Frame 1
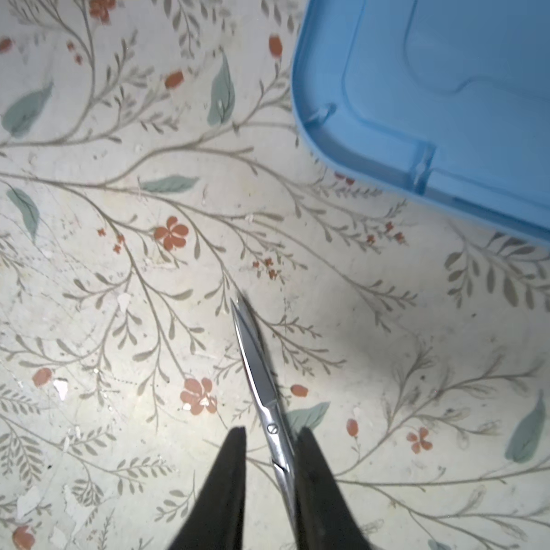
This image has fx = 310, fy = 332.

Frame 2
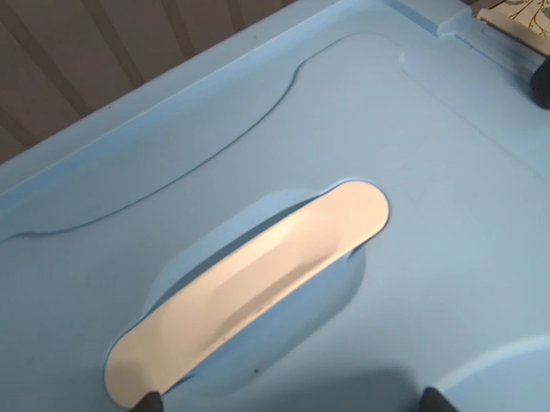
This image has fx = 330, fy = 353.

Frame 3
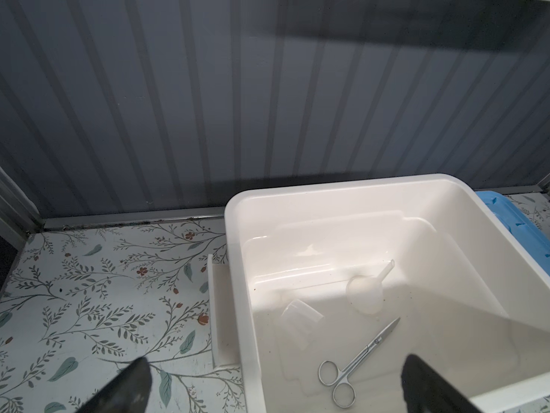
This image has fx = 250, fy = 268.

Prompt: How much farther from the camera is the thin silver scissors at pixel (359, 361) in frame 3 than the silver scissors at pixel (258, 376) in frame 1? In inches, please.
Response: 8.1 inches

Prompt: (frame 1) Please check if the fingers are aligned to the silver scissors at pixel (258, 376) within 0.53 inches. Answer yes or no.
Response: No

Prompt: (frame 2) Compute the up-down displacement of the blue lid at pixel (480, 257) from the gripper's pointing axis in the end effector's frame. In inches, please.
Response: Up by 1.0 inches

